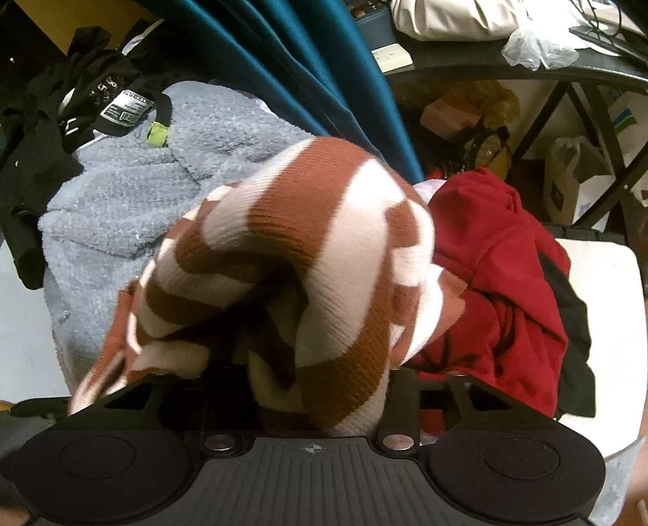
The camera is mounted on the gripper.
[request] If I'm looking through this camera, how far away is the spot at pixel [516, 349]? No need to be exact.
[reply] ~172 mm
[request] What is the true 3D distance from the spot at pixel [349, 130] to the spot at pixel [171, 115]? No need to be exact.
[reply] ~233 mm
[request] Could you figure out which of the spot at pixel [99, 257] and the spot at pixel [502, 259] is farther away?
[reply] The spot at pixel [99, 257]
[request] In this picture, how far from the camera is the spot at pixel [297, 114]? No need to be exact.
[reply] ~338 mm
[request] From where this photo was taken, how far away is the spot at pixel [171, 115]? No need to be exact.
[reply] ~242 mm
